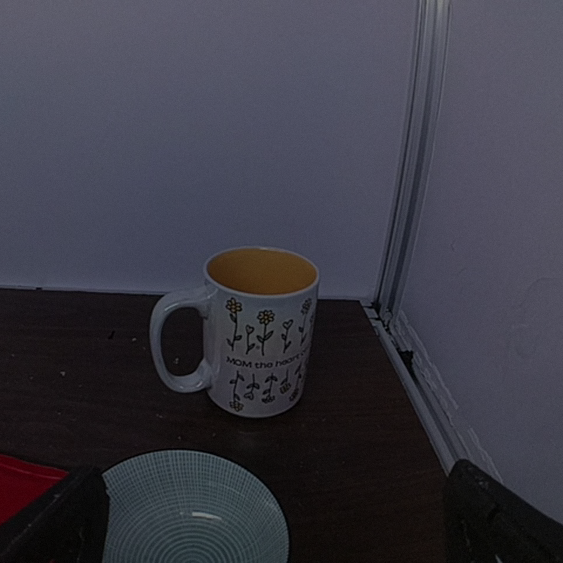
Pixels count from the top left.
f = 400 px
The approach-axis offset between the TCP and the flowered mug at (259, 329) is 0.178 metres.
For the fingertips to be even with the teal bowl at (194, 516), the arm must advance 0.068 metres.
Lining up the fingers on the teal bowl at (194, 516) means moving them 0.045 metres left and 0.123 metres down.
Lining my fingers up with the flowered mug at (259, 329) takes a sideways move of 0.008 metres left.
